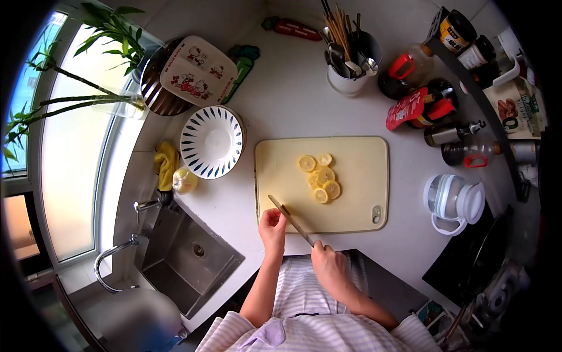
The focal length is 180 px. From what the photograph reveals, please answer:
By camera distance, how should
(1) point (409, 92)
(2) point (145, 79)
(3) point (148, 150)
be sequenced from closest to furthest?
(2) point (145, 79), (1) point (409, 92), (3) point (148, 150)

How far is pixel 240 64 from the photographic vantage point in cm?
50.6

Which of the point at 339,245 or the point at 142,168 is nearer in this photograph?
the point at 339,245

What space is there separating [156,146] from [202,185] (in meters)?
0.231

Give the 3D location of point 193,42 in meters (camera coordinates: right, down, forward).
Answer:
(-0.238, -0.372, 0.374)

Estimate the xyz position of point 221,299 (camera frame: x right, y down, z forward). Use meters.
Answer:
(-0.228, 0.520, 0.583)

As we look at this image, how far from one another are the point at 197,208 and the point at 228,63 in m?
0.499

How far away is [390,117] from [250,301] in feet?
2.013

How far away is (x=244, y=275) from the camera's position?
553 mm

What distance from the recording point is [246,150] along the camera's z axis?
0.524m

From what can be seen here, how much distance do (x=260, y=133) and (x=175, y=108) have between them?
0.293 m

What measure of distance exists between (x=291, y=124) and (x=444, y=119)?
0.468 metres

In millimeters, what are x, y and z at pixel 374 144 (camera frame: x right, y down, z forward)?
(277, -82, 458)

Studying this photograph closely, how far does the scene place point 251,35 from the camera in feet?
1.660

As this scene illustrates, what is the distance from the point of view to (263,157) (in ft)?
1.696

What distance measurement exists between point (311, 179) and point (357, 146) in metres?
0.160

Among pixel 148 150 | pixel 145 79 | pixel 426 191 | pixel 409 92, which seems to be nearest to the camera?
pixel 145 79

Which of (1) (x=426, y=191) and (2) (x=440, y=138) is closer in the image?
(2) (x=440, y=138)

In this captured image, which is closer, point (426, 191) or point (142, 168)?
point (426, 191)

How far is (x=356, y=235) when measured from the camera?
0.480 metres

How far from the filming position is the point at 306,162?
0.491 m

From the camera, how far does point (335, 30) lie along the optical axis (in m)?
0.287

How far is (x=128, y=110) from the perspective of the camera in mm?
400
